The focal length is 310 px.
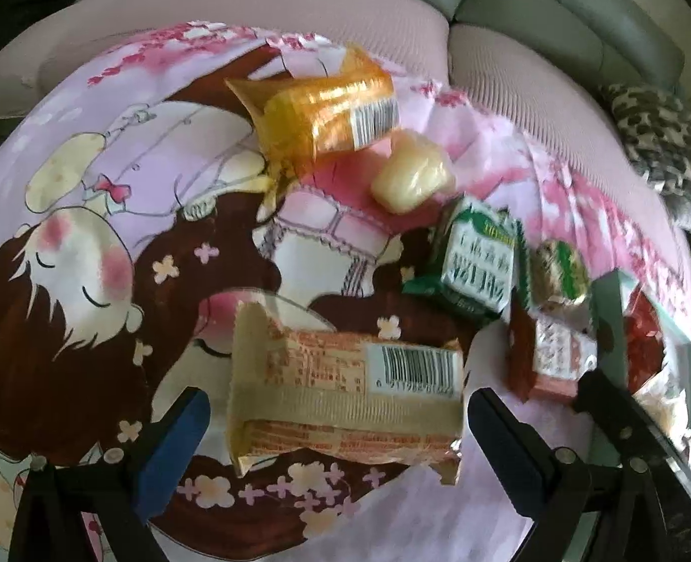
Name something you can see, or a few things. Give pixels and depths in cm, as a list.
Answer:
- pink cartoon-print cloth [87,239]: 11.6 cm
- green-and-white biscuit packet [476,264]: 14.1 cm

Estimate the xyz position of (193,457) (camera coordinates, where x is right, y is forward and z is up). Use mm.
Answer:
(-63, 101, -72)

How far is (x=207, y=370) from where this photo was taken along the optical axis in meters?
0.12

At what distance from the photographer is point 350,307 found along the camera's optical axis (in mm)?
142

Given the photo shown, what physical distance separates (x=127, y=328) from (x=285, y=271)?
8.0 cm

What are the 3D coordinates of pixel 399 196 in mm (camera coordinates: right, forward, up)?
(28, 157, 45)

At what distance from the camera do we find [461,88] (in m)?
0.33

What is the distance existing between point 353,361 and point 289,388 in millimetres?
23

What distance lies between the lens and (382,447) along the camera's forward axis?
0.296 ft

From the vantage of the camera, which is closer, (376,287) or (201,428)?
(201,428)

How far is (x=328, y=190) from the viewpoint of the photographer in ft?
0.54

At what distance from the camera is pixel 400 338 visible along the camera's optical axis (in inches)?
5.57

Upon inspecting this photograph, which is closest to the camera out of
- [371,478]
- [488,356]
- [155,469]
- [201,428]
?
[155,469]

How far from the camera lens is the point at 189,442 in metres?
0.08

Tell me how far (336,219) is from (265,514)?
14.4 cm

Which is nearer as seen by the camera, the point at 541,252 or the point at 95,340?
the point at 95,340

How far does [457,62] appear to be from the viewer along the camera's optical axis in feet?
1.25

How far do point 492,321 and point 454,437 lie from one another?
0.227 ft
